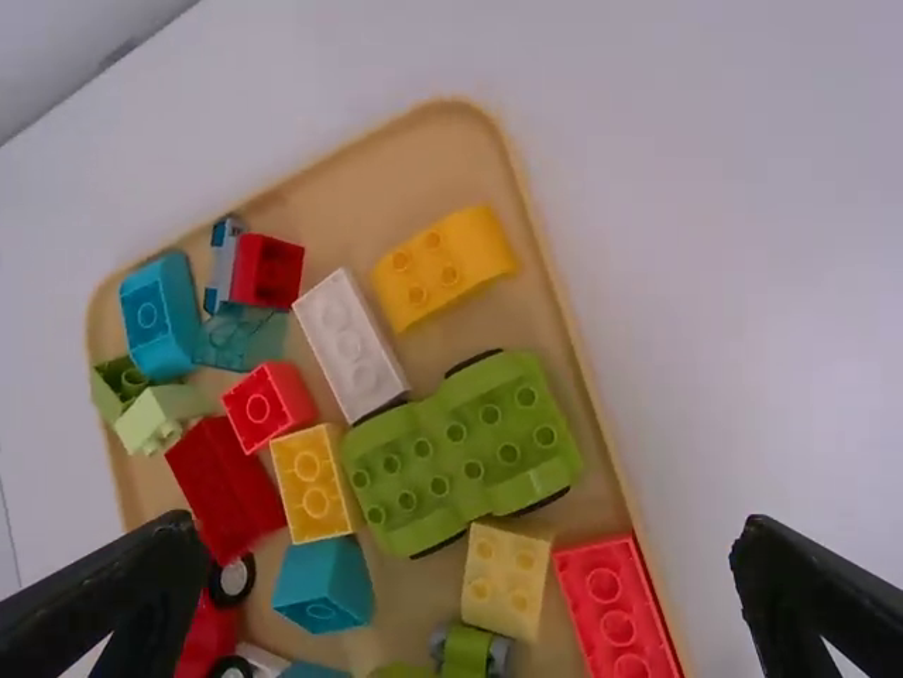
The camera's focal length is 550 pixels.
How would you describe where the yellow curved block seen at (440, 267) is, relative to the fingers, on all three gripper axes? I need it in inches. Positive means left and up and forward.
+0.4, +0.1, +5.7
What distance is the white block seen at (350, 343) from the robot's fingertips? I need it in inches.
6.5
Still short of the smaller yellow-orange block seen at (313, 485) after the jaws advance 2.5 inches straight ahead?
yes
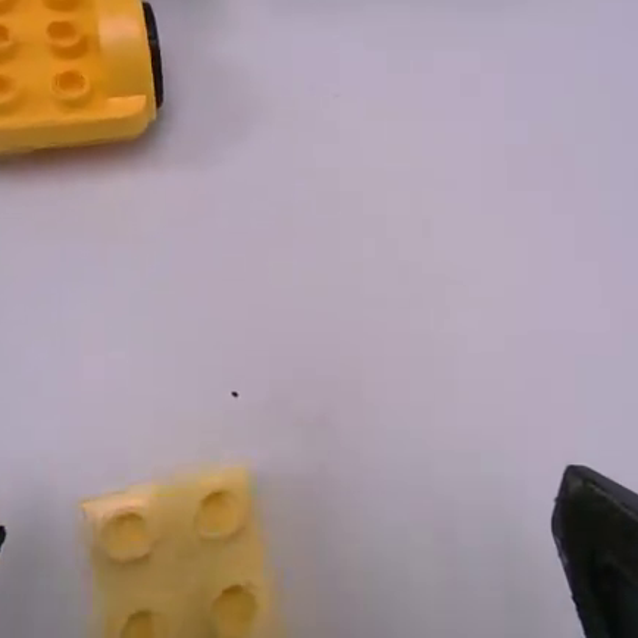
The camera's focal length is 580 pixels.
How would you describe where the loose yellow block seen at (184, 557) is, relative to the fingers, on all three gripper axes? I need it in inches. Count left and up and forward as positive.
+0.6, -0.6, +0.1
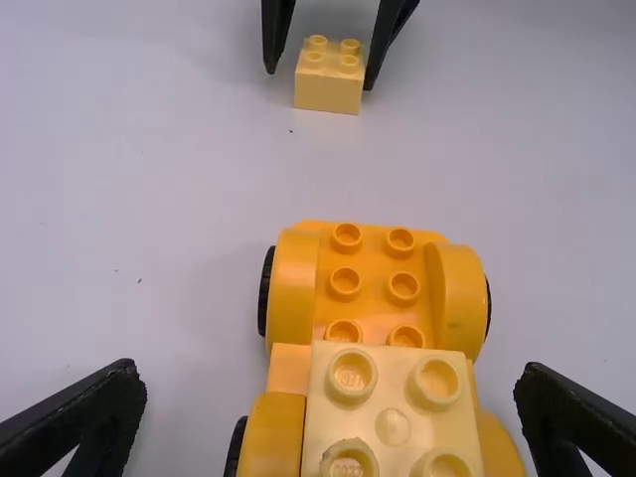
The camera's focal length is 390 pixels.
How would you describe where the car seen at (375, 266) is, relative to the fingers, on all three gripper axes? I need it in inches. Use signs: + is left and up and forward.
-0.5, +0.6, +1.1
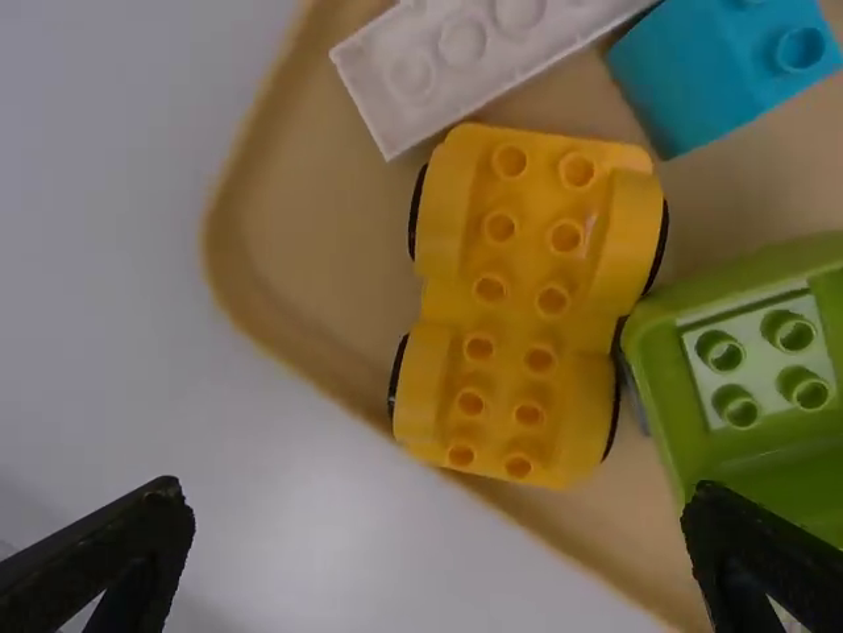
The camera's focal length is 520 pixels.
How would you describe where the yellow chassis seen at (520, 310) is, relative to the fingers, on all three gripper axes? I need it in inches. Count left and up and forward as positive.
-0.9, +0.6, +2.1
